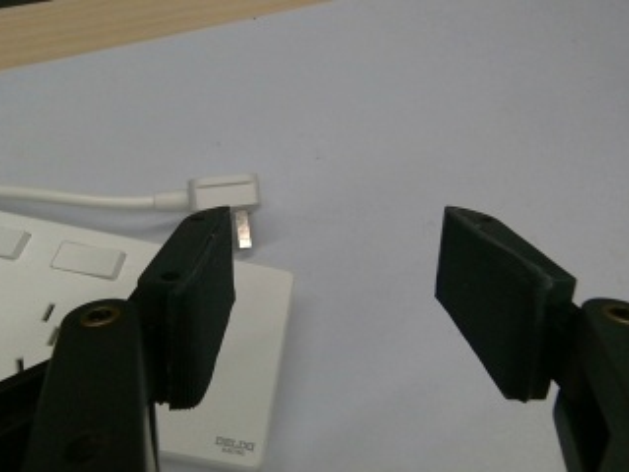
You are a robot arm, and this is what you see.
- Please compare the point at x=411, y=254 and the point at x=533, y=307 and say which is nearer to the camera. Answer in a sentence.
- That would be the point at x=533, y=307.
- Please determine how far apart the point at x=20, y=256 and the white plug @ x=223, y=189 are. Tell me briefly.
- 94 millimetres
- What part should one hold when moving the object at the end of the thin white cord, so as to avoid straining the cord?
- Its rigid white body
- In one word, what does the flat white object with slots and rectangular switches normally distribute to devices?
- Electricity
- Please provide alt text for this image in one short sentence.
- Two black gripper fingers are positioned above a pale surface with a white power strip and a white plug.
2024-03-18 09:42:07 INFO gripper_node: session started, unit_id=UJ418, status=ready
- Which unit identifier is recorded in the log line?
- UJ418
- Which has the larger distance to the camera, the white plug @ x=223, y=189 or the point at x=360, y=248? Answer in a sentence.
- The point at x=360, y=248 is the more distant one.
